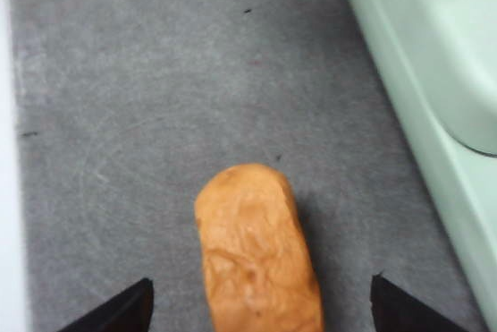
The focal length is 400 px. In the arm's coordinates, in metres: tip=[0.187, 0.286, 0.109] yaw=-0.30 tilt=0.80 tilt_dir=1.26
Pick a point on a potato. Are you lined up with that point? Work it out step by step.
Potato: at (261, 286)
Spot straight below the gripper: (261, 309)
Offset right in the image: about 0.001 m
Offset up in the image: about 0.009 m
Image right, in the arm's axes = (cos(yaw), sin(yaw)) = (cos(-0.30), sin(-0.30)) = (0.955, -0.296)
Image up, in the arm's axes = (-sin(yaw), cos(yaw)) = (0.296, 0.955)
Move = offset right * image right + offset up * image up = 0.001 * (0.955, -0.296) + 0.009 * (0.296, 0.955) = (0.004, 0.008) m
Goal = tip + move = (0.187, 0.286) + (0.004, 0.008) = (0.191, 0.294) m
Length of the move = sqrt(0.004^2 + 0.008^2) = 0.009 m
Lined up (within 0.02 m)? 0.009 < 0.02, so yes
